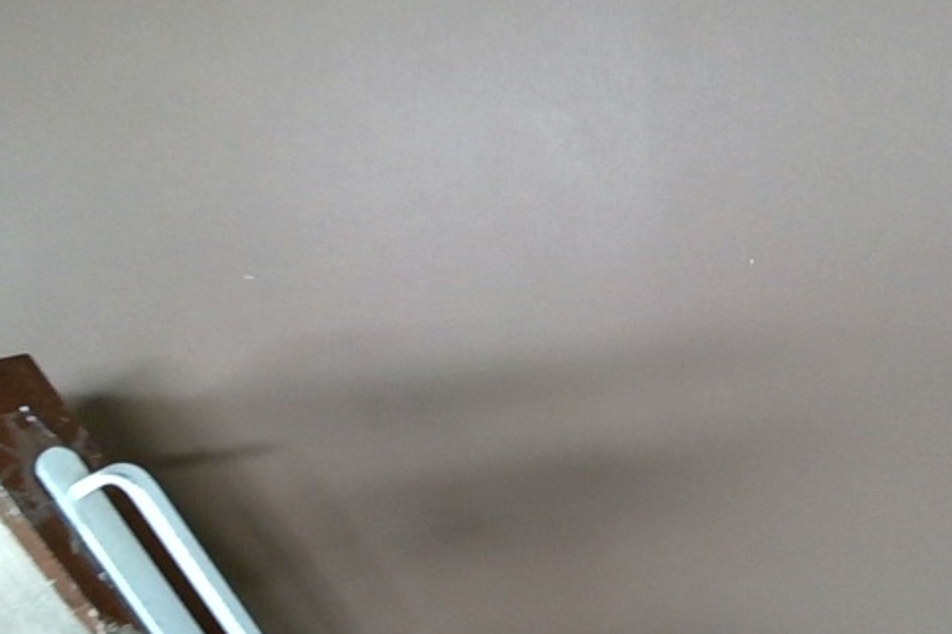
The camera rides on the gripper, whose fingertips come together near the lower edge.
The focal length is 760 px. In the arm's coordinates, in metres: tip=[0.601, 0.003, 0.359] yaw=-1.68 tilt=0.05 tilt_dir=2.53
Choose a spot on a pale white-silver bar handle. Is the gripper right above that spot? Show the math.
Pale white-silver bar handle: at (212, 587)
Spot straight below the gripper: (503, 347)
Offset right in the image ~ -0.135 m
Offset up in the image ~ -0.085 m
Image right, in the arm's axes = (cos(yaw), sin(yaw)) = (cos(-1.68), sin(-1.68)) = (-0.109, -0.994)
Image up, in the arm's axes = (-sin(yaw), cos(yaw)) = (0.994, -0.109)
Move = offset right * image right + offset up * image up = -0.135 * (-0.109, -0.994) + (-0.085) * (0.994, -0.109) = (-0.070, 0.143) m
New position = tip + move = (0.601, 0.003) + (-0.070, 0.143) = (0.531, 0.146) m
Length of the move = sqrt((-0.070)**2 + 0.143**2) = 0.159 m
Lined up (within 0.02 m)? 0.159 >= 0.02, so no
